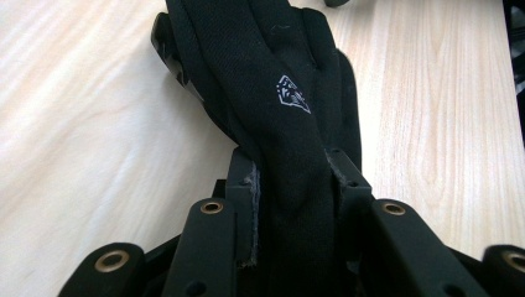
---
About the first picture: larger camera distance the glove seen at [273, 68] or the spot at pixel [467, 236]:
spot at pixel [467, 236]
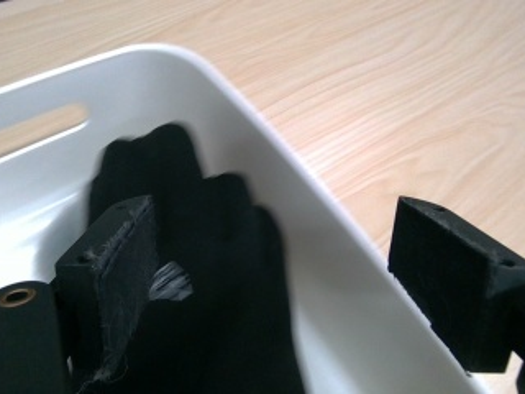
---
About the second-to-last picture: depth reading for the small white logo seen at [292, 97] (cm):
9
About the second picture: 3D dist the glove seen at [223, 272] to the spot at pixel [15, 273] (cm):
14
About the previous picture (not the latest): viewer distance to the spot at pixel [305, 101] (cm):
9
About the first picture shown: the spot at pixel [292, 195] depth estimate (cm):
8
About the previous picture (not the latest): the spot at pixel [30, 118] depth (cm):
12
